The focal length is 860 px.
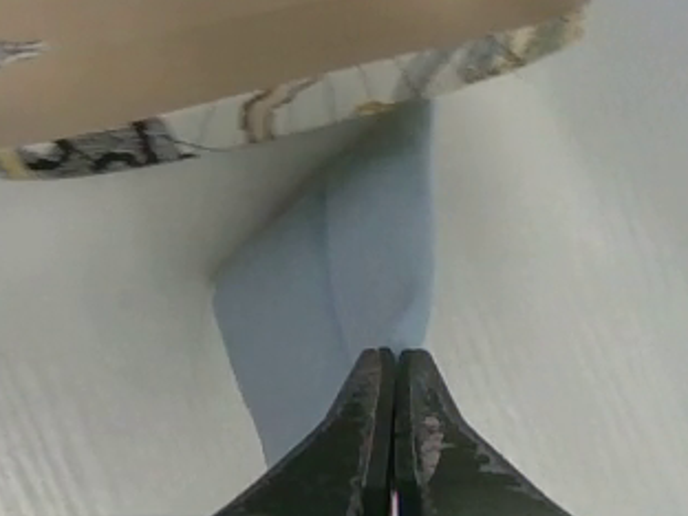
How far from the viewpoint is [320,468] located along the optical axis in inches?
3.63

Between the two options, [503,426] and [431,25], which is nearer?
[431,25]

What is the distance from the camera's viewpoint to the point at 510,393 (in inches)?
9.75

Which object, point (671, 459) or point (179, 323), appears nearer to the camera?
point (179, 323)

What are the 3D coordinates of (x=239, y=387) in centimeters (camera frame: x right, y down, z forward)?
(-2.8, 3.5, 23.3)

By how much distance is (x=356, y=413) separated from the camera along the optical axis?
0.109m

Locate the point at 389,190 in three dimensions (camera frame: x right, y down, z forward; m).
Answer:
(0.013, -0.019, 0.243)

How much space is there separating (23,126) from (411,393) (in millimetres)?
115

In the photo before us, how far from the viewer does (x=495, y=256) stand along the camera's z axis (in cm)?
25.0

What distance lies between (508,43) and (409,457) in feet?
0.431

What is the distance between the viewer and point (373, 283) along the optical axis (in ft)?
0.787

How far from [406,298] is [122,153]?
0.304 feet

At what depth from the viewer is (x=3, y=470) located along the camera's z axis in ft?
0.724

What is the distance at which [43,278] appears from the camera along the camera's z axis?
22.7cm

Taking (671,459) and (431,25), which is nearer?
(431,25)

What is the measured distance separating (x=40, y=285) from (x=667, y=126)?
0.190m

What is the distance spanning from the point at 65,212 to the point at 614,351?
161 mm

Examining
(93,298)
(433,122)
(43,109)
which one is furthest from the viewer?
(433,122)

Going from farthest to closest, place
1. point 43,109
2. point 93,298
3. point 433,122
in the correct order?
point 433,122, point 93,298, point 43,109

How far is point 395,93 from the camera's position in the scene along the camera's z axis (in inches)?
7.77

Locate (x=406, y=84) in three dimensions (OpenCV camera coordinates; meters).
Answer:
(0.015, -0.040, 0.197)

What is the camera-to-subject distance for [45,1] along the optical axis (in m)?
0.222
